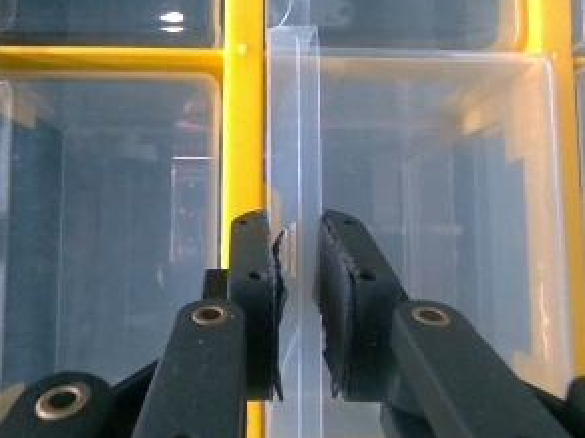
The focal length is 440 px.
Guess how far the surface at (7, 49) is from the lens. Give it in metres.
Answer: 0.123
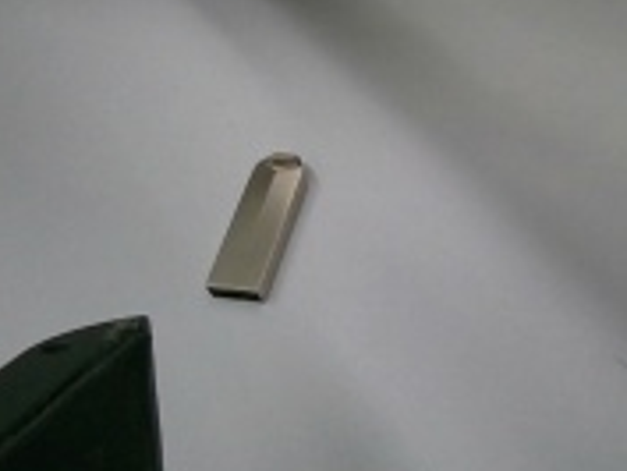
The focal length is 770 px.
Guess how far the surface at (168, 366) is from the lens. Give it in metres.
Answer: 0.163
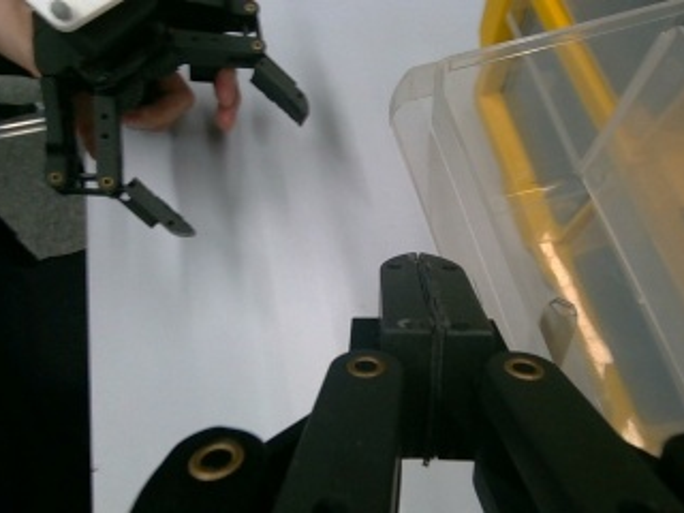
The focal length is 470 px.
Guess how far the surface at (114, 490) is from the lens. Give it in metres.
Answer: 0.269
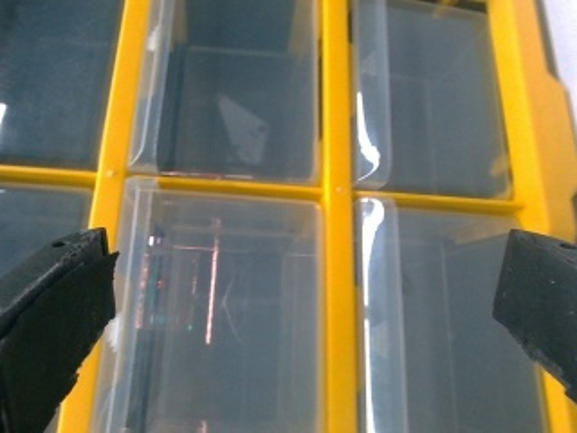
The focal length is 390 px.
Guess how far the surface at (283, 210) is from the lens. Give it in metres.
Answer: 0.170
